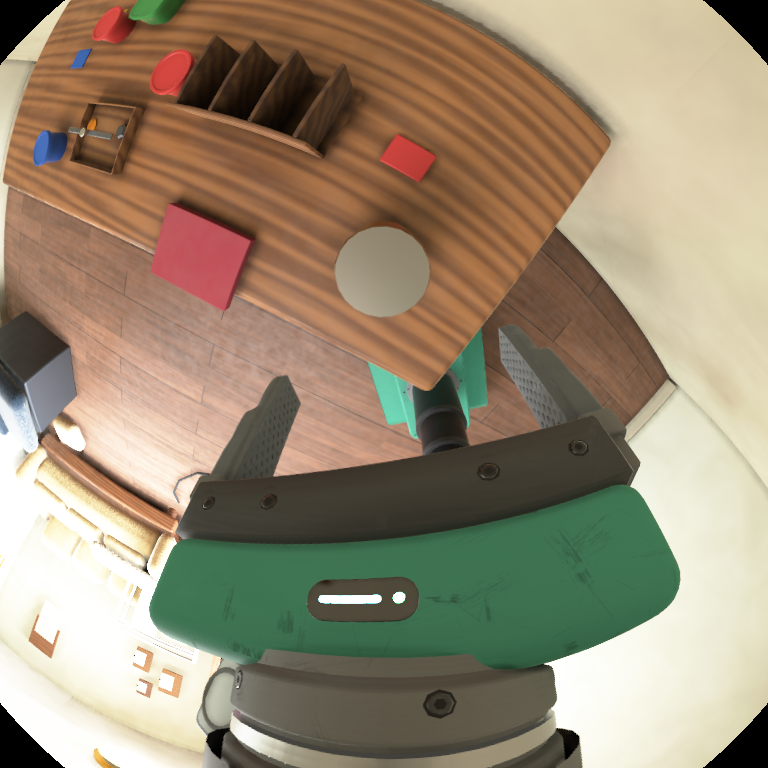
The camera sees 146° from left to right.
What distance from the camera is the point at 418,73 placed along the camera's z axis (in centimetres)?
23.8

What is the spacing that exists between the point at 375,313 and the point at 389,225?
9.4cm

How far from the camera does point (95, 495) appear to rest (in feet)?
5.67

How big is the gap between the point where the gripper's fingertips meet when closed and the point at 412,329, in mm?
303

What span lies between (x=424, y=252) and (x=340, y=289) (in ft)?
0.31

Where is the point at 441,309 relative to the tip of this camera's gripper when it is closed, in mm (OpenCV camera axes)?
(80, -100, 274)

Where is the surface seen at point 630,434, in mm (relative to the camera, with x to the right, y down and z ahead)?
(1615, 331, 1490)

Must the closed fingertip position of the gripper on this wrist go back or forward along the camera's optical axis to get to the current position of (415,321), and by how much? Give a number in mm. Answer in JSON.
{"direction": "forward", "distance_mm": 285}

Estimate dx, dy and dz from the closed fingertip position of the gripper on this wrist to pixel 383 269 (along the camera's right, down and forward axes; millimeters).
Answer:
(-5, -106, 134)

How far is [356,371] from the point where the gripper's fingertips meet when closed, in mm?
1212

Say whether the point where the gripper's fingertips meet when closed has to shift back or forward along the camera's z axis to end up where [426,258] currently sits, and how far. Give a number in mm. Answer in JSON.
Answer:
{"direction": "forward", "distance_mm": 127}

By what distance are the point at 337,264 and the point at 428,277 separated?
0.305 feet

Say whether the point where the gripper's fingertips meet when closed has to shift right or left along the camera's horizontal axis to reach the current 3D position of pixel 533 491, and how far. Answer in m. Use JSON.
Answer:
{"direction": "right", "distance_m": 0.024}

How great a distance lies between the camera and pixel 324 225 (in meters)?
0.36

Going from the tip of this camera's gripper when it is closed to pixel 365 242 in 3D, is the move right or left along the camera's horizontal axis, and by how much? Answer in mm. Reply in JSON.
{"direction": "left", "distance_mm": 23}

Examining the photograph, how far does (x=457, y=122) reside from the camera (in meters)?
0.28

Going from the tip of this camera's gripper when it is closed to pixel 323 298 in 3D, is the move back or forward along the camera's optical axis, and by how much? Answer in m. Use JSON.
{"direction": "forward", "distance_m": 0.266}

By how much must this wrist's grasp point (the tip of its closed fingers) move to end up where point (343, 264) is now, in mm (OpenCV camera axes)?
(-45, -111, 131)

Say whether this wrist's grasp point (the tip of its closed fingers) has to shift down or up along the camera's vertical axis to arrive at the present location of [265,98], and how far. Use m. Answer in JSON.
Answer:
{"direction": "up", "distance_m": 0.289}

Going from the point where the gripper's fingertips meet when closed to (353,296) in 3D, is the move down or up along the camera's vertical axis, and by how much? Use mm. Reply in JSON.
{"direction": "up", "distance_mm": 82}
